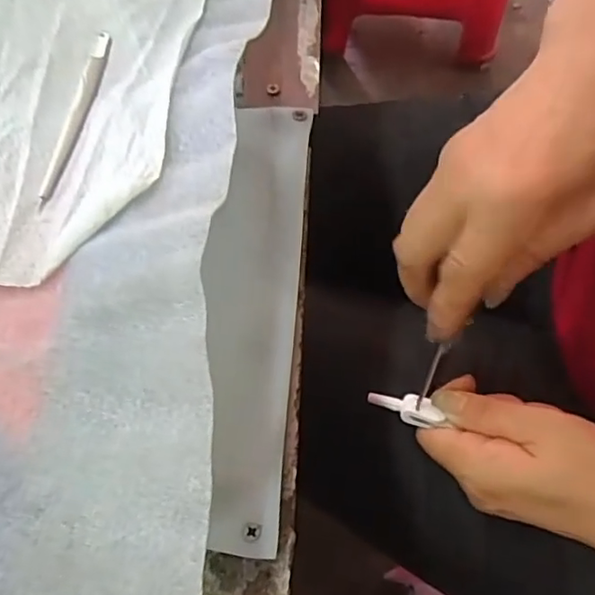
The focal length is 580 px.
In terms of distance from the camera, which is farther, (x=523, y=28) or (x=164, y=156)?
(x=523, y=28)

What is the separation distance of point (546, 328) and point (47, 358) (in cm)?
31.0

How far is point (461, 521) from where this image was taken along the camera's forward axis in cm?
32.2

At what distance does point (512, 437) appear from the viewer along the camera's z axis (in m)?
0.28

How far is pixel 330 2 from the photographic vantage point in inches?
42.96

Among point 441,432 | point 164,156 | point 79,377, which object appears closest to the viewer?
point 79,377

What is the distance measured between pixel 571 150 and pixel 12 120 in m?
0.25

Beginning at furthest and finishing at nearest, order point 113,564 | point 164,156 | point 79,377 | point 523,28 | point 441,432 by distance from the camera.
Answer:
point 523,28 > point 441,432 > point 164,156 > point 79,377 > point 113,564

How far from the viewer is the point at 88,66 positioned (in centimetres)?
29.1

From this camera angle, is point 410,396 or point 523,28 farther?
point 523,28

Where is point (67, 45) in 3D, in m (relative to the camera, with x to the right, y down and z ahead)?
(-0.121, -0.133, 0.303)

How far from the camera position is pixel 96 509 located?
0.20 m

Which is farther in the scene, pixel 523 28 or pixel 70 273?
pixel 523 28

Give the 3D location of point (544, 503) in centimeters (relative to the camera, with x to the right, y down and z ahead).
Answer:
(11.4, 9.5, 26.6)

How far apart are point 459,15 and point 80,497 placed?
45.65 inches

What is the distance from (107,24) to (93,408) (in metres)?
0.21

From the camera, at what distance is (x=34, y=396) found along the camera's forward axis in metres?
0.22

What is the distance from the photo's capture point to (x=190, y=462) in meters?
0.19

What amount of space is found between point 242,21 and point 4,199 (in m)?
0.15

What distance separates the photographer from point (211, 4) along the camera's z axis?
0.32 metres

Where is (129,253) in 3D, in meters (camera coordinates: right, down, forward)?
(-0.064, -0.017, 0.219)

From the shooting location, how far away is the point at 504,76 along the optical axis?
1.24 metres

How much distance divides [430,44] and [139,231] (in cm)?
109.6
